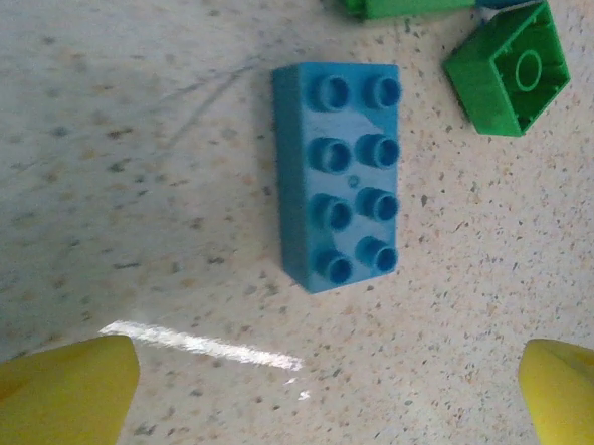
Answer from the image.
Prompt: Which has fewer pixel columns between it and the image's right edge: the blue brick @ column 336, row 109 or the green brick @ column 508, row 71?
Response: the green brick

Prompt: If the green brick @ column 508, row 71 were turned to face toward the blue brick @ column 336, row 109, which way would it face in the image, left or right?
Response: left

